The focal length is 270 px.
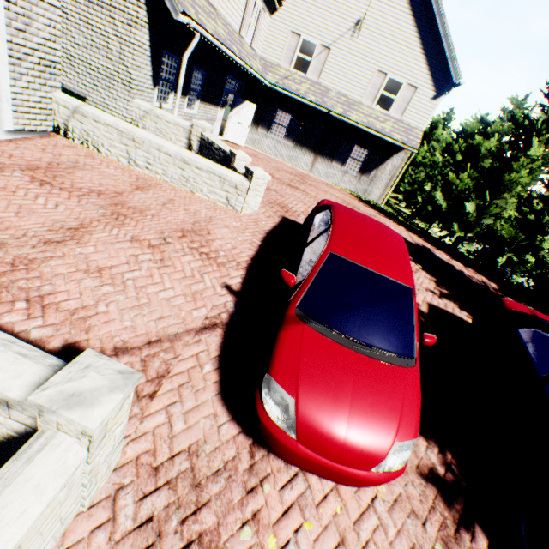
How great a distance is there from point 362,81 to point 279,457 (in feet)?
58.4

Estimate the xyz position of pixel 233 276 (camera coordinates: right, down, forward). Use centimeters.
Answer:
(-72, 4, 484)

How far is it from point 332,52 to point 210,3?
7824 mm

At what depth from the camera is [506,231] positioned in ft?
42.7

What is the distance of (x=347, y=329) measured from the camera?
3.27 meters

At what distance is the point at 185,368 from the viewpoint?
3.43 meters

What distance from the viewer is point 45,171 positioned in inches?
204

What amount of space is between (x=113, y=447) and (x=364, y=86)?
59.9ft

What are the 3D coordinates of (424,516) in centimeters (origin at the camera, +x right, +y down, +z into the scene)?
(170, 274, 311)

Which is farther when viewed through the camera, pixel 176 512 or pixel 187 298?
pixel 187 298

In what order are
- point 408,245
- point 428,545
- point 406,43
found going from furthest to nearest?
point 406,43 → point 408,245 → point 428,545

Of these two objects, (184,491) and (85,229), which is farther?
(85,229)

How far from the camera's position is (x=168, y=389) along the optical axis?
10.5ft

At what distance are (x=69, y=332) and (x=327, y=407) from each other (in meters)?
2.97

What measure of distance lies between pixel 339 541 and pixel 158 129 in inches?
396

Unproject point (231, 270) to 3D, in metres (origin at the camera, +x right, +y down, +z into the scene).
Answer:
(-0.78, -0.07, 4.91)

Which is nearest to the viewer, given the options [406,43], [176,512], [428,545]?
[176,512]

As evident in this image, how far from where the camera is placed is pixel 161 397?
3.11m

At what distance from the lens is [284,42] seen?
1484cm

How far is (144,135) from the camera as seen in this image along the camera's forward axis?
19.7ft

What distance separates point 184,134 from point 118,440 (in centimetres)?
840

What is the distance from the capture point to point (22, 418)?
6.43ft
